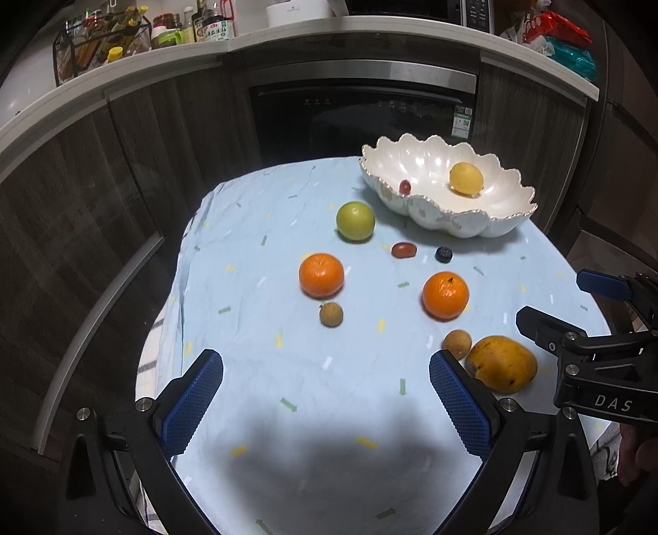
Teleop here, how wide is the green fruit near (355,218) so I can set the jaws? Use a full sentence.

A grasp on the green fruit near (355,218) requires a jaw opening of about 4.7 cm.

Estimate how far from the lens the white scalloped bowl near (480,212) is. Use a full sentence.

Looking through the camera, the white scalloped bowl near (480,212) is about 22.8 cm away.

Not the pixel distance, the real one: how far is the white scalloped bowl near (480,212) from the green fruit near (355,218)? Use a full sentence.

The distance separating the white scalloped bowl near (480,212) and the green fruit near (355,218) is roughly 14.6 cm.

